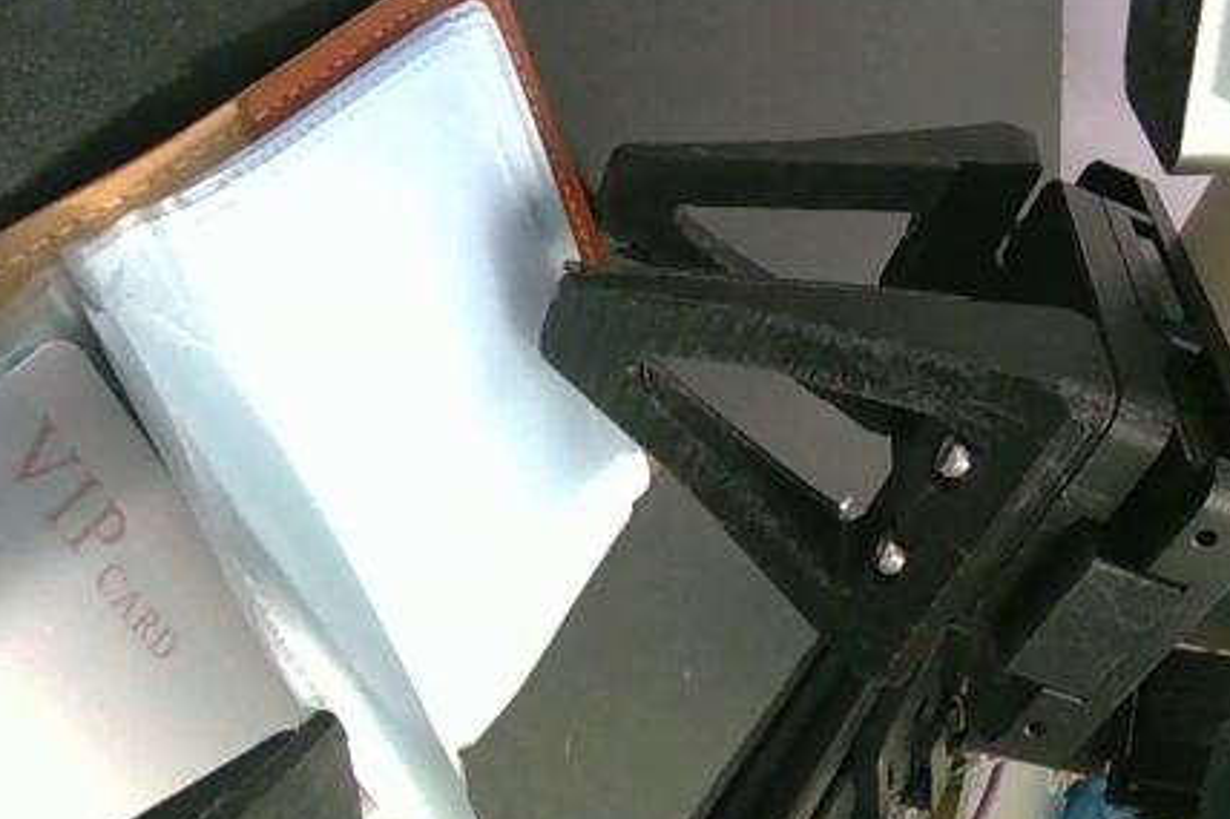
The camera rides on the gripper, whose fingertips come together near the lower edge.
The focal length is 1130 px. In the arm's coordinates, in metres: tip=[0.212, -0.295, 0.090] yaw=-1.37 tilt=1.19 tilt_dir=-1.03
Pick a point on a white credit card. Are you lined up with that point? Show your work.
White credit card: at (58, 662)
Going straight down, the gripper lands at: (160, 662)
Offset right in the image ≈ -0.011 m
Offset up in the image ≈ 0.003 m
Image right, in the arm's axes = (cos(yaw), sin(yaw)) = (cos(-1.37), sin(-1.37)) = (0.199, -0.980)
Image up, in the arm's axes = (-sin(yaw), cos(yaw)) = (0.980, 0.199)
Move = offset right × image right + offset up × image up = -0.011 × (0.199, -0.980) + 0.003 × (0.980, 0.199) = (0.001, 0.011) m
Target = tip + move = (0.212, -0.295) + (0.001, 0.011) = (0.213, -0.284) m
Distance to move = √(0.001² + 0.011²) = 0.011 m
Lined up (within 0.02 m)? 0.011 < 0.02, so yes
